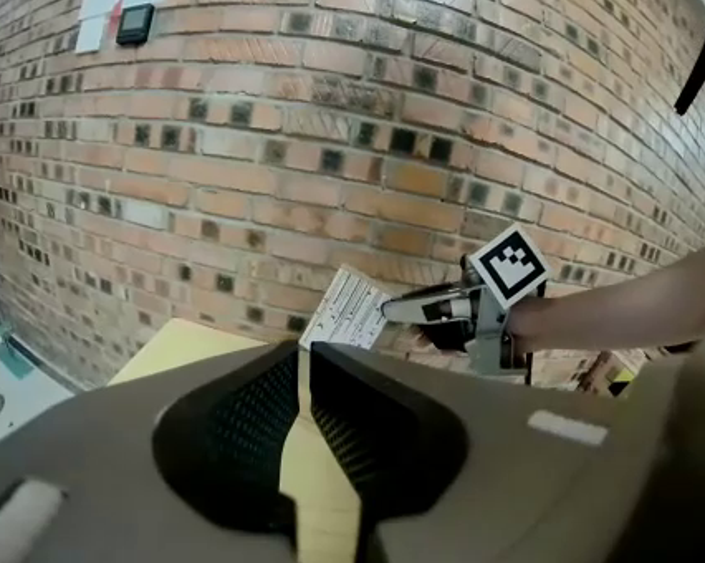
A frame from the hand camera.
So how far away from us is the card at (346, 307) in this picture? (Unit: meters)

0.350

Given 0.7 m, is the spot at pixel (163, 206) nearer the camera than that? (yes/no)

yes

Depth estimate for the spot at pixel (421, 138), please. (Unit: meters)

0.405

